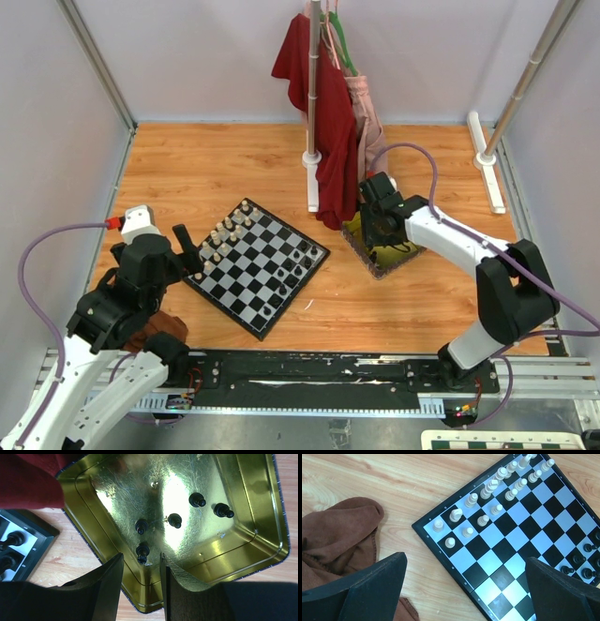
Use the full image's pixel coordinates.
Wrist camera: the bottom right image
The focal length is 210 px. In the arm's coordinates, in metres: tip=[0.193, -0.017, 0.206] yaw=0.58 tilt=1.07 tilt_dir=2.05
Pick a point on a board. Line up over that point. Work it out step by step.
Board: pixel (591, 556)
Where the gripper would land: (445, 567)
Error right in the image ≈ 0.262 m
Error up in the image ≈ 0.023 m
Image right, in the arm's axes = (cos(yaw), sin(yaw)) = (cos(0.58), sin(0.58)) = (0.836, 0.548)
Image up, in the arm's axes = (-sin(yaw), cos(yaw)) = (-0.548, 0.836)
Move = error right · image right + error up · image up = 0.262 · (0.836, 0.548) + 0.023 · (-0.548, 0.836) = (0.206, 0.163) m
Goal = tip + move = (0.193, -0.017) + (0.206, 0.163) = (0.399, 0.146) m
Distance to move = √(0.206² + 0.163²) = 0.263 m
Lined up to begin with (within 0.02 m)? 0.263 ≥ 0.02, so no
